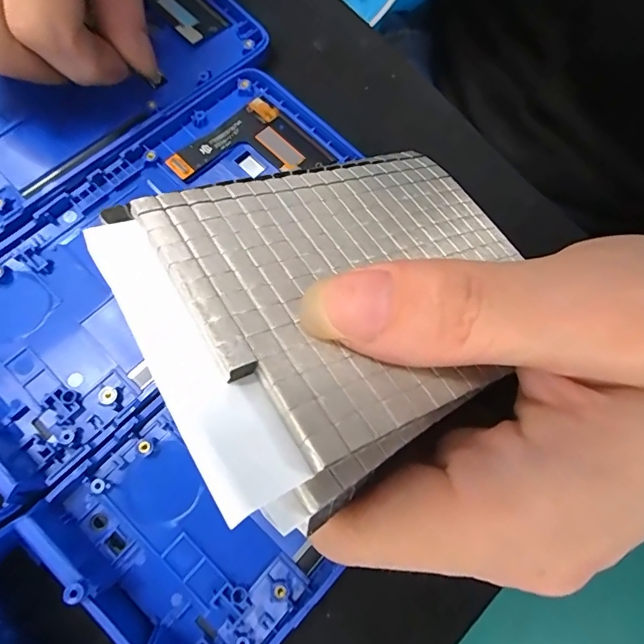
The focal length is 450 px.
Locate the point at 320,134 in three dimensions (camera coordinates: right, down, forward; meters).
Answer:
(0.000, -0.079, 0.187)

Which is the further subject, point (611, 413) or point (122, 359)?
point (122, 359)

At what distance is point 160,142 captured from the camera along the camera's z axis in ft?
0.589

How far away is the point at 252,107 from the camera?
187 millimetres

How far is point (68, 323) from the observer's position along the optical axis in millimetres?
156

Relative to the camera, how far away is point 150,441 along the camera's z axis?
0.144 m

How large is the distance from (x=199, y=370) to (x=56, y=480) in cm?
8.4

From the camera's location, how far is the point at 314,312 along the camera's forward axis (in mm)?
95

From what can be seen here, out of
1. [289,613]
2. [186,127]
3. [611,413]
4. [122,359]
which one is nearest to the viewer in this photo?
[611,413]

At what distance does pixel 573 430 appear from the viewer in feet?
0.267

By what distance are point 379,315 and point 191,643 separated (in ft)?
0.380

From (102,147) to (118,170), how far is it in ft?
0.038

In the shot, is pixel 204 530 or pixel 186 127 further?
pixel 186 127

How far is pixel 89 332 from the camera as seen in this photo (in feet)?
0.509

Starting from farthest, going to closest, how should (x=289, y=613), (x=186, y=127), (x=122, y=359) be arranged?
1. (x=186, y=127)
2. (x=122, y=359)
3. (x=289, y=613)

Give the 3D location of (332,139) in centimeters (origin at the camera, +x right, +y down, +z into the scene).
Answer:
(0.4, -7.6, 18.6)

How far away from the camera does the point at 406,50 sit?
331mm

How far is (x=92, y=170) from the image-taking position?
17.0 centimetres

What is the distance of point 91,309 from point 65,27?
0.091 meters

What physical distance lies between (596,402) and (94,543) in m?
0.143

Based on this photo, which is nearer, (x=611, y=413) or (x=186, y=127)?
(x=611, y=413)

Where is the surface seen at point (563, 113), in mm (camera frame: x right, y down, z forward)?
(141, -122, 261)
